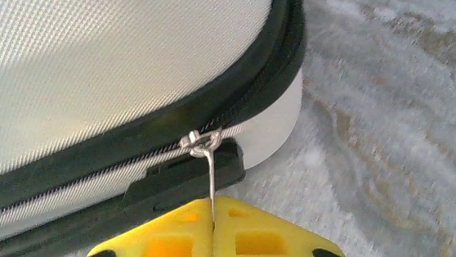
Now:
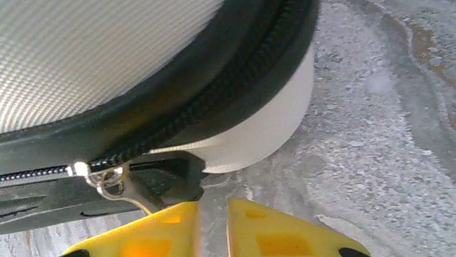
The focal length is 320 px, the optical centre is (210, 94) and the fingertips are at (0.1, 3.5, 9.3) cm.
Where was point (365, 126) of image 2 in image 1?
[303, 194]
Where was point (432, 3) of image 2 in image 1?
[350, 92]
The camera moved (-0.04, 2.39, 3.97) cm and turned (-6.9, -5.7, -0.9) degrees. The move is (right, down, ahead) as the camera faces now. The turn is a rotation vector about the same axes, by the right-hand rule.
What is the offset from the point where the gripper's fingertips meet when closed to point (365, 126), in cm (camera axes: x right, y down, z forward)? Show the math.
In image 1: (303, 194)
Lens distortion: small
With the camera's turn undone = (303, 194) rotated by (6.9, 5.7, 0.9) degrees = (334, 157)
Parallax in x = 334 − 365 = -31 px
Pixels from centre = 334 − 210 = 124 px
Depth = (focal length × move right − pixels from centre × move ahead) ÷ parallax = (320 × (-0.04) − 124 × 3.97) ÷ (-31) = (-12.8 − 492.28) ÷ (-31) = -505.08 ÷ (-31) = 16.3 cm
Right of the camera = (x − centre x) × depth ÷ focal length = (365 − 210) × 16.3 ÷ 320 = 7.9 cm
Down from the camera = (y − centre y) × depth ÷ focal length = (126 − 94) × 16.3 ÷ 320 = 1.6 cm
From the fingertips = (right, down, depth) − fingertips = (7.9, 1.6, 16.3) − (0.1, 3.5, 9.3) = (7.8, -1.9, 7.0) cm
Between the fingers? no
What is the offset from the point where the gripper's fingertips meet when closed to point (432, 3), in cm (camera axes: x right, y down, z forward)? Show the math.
In image 1: (350, 92)
Lens distortion: small
With the camera's turn undone = (350, 92) rotated by (6.9, 5.7, 0.9) degrees = (391, 55)
Parallax in y = 55 − 3 = 52 px
Pixels from centre = 55 − 94 = -39 px
Depth = (focal length × move down − pixels from centre × move ahead) ÷ parallax = (320 × 2.39 − (-39) × 3.97) ÷ 52 = (764.8 − (-154.83)) ÷ 52 = 919.63 ÷ 52 = 17.7 cm
Right of the camera ≈ 12.5 cm
Down from the camera ≈ -5.1 cm
From the fingertips = (right, down, depth) − fingertips = (12.5, -5.1, 17.7) − (0.1, 3.5, 9.3) = (12.4, -8.6, 8.4) cm
Between the fingers? no
